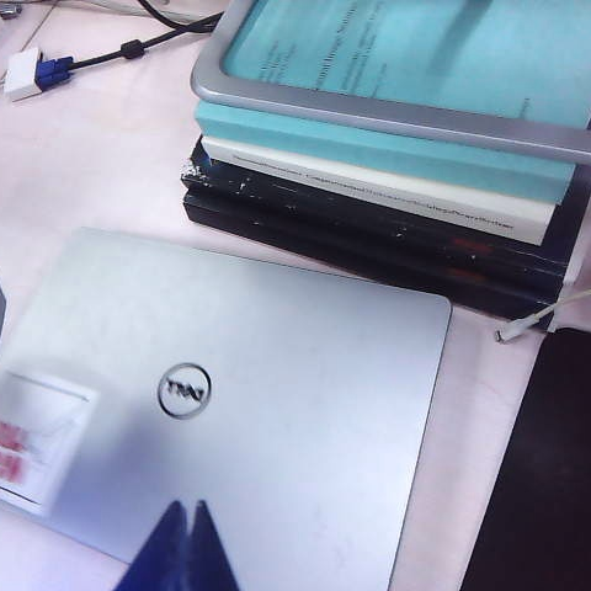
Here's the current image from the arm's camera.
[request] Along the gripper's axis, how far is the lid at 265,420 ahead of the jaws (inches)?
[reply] Still 8.7 in.
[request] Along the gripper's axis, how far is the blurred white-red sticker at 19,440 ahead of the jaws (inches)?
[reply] Still 9.5 in.
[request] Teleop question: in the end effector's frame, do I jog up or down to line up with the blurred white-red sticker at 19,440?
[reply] It's down.
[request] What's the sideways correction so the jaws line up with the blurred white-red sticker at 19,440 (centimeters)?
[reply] 16.9 cm to the left or so.
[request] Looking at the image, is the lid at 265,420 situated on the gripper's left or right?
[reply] I'm going with right.
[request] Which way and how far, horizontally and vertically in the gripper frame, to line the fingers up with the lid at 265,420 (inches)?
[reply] It's 0.7 in to the right and 7.6 in down in the gripper's frame.
